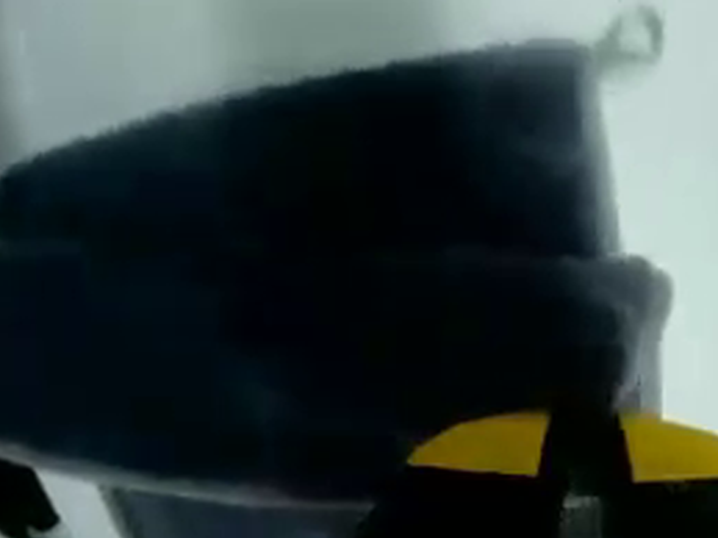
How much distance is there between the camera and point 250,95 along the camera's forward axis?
26.1 cm

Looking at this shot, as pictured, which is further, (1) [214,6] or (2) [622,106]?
(1) [214,6]

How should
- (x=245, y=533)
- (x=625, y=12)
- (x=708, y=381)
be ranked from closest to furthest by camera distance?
(x=625, y=12), (x=708, y=381), (x=245, y=533)

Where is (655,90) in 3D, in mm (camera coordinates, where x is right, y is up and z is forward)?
(125, 75, 219)

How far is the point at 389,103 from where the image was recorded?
242 mm

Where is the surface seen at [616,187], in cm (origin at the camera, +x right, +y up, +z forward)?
(10.9, 3.4, 23.1)

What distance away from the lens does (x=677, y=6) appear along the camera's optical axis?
0.207 metres

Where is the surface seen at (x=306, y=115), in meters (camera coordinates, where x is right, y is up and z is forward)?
(-0.025, 0.065, 0.252)

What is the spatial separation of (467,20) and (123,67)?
0.588 ft

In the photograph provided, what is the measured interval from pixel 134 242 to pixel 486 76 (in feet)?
0.599

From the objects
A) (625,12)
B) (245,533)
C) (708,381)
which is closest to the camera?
(625,12)

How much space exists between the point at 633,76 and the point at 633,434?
18.1 centimetres

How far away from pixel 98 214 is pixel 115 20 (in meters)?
0.098

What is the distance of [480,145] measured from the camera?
0.234m

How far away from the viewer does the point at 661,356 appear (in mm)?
245

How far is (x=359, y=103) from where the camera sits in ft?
0.805

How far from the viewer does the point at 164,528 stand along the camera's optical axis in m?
0.314

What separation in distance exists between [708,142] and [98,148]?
302 millimetres

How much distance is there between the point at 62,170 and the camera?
0.293 meters

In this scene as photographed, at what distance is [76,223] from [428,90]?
0.195 meters

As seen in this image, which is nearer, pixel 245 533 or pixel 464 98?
pixel 464 98

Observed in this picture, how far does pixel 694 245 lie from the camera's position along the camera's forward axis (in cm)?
23.0

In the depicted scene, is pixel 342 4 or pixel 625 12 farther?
pixel 342 4
